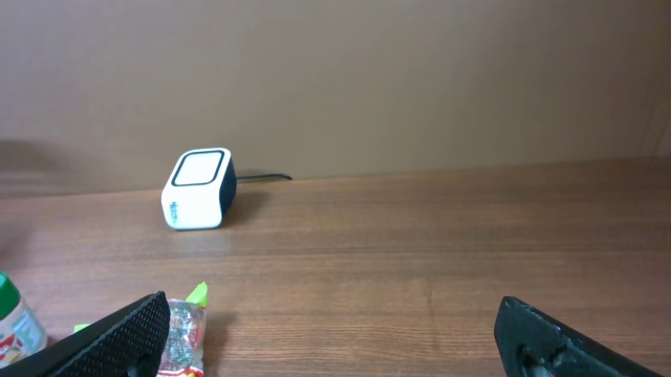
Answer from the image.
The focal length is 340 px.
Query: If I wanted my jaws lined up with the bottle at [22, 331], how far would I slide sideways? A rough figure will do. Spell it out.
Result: left by twenty-eight centimetres
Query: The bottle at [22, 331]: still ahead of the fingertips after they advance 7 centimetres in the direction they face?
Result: yes
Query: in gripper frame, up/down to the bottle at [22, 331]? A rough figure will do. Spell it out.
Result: down by seventeen centimetres
